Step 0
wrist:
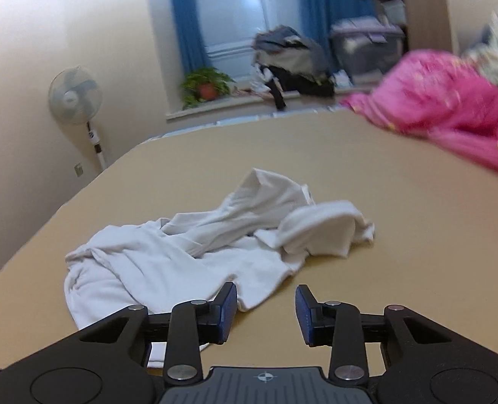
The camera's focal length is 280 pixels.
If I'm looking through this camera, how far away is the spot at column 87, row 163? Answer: Around 229.0 centimeters.
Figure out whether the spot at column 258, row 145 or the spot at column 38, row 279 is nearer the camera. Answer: The spot at column 38, row 279 is closer.
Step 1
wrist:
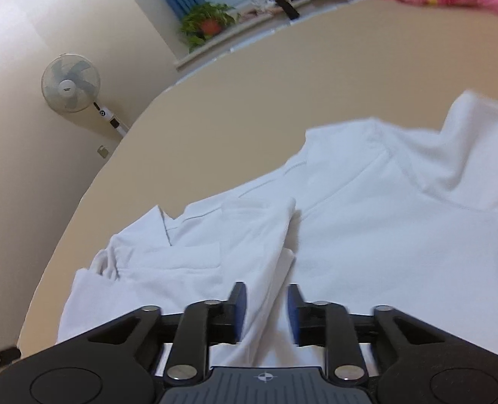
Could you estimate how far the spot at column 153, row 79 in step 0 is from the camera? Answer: The depth is 210.2 centimeters.
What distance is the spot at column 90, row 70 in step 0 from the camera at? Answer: Around 193.5 centimeters.
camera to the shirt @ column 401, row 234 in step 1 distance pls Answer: Depth: 20.8 centimeters.
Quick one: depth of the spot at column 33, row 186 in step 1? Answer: Around 154.7 centimeters.
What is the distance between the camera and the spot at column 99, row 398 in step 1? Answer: 4.3 centimeters from the camera.
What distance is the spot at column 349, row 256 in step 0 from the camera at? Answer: Roughly 28.7 centimeters from the viewpoint.
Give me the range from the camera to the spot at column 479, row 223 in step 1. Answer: It's about 17.3 centimeters away.
